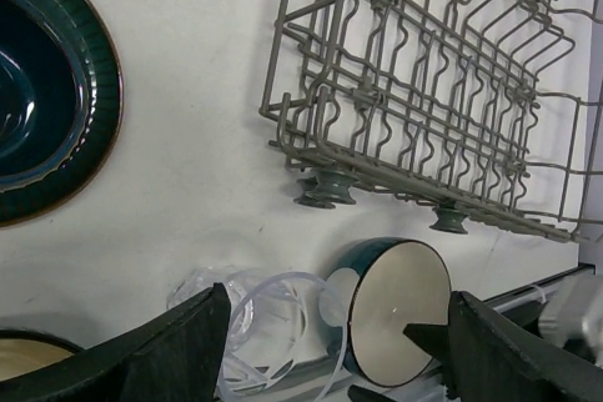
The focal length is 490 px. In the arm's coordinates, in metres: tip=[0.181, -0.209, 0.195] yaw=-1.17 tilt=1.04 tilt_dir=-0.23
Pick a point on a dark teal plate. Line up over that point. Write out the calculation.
Dark teal plate: pixel (21, 81)
Where the gripper would land: (118, 243)
Error right in the image ≈ -0.045 m
Error up in the image ≈ 0.083 m
Image right, in the arm's axes = (cos(yaw), sin(yaw)) = (cos(-1.17), sin(-1.17)) = (0.390, -0.921)
Image up, in the arm's axes = (-sin(yaw), cos(yaw)) = (0.921, 0.390)
Move = error right · image right + error up · image up = -0.045 · (0.390, -0.921) + 0.083 · (0.921, 0.390) = (0.059, 0.074) m
Target = tip + move = (0.181, -0.209) + (0.059, 0.074) = (0.240, -0.135) m
Length of the move = √(0.059² + 0.074²) = 0.095 m
Lined up to begin with (within 0.02 m)? 0.095 ≥ 0.02, so no
